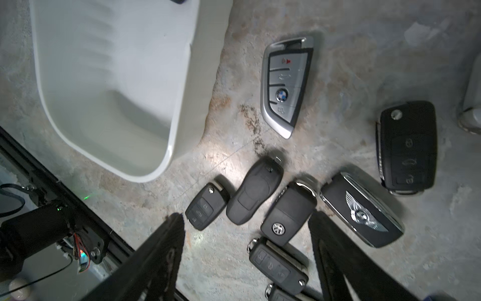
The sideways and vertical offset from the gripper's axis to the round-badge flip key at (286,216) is 4 centimeters to the right and 4 centimeters down.
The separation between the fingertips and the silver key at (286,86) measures 12 centimeters.
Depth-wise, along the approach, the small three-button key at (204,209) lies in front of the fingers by 8 centimeters.
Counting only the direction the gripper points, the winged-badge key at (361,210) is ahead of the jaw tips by 4 centimeters.
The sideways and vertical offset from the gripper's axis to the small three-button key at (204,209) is 4 centimeters to the left and 5 centimeters down.
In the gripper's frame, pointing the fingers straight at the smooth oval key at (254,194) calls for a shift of 1 centimeter to the right and 2 centimeters down.
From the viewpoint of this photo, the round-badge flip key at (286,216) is 16 centimeters away.
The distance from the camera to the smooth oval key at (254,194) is 16 centimeters.
